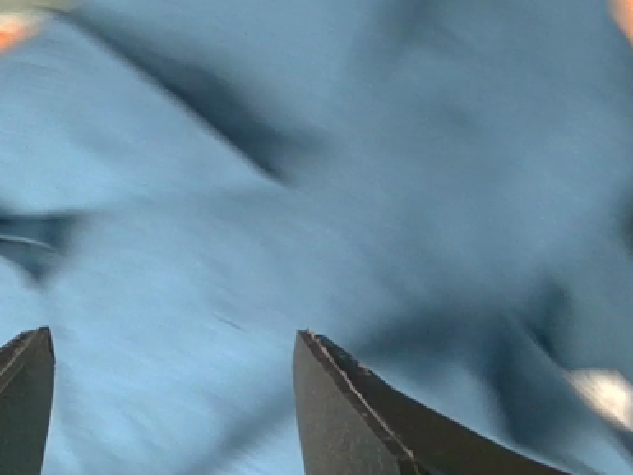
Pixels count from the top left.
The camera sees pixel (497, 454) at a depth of 88 mm.
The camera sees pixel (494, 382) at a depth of 254 mm.
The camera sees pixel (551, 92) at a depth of 233 mm.
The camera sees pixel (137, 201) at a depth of 272 mm.
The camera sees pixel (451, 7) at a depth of 231 mm.
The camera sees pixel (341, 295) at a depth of 263 mm.
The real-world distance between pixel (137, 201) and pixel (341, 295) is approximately 86 mm.
